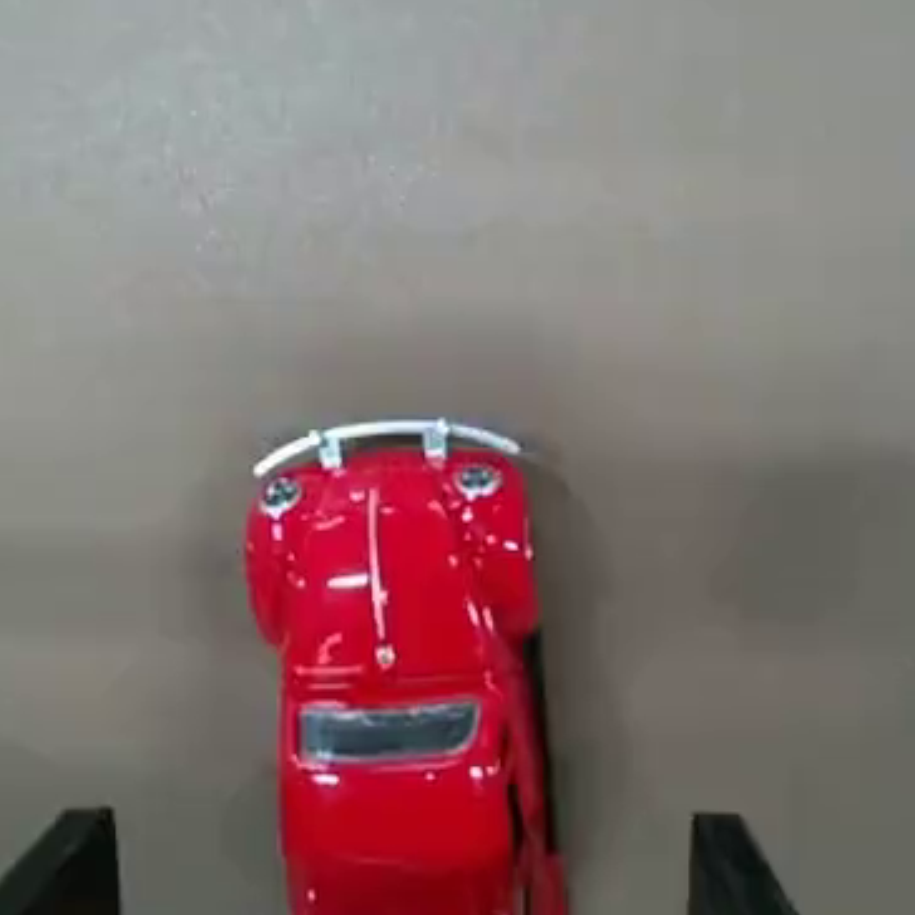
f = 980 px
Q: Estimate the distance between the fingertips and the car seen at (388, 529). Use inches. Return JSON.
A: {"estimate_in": 1.9}
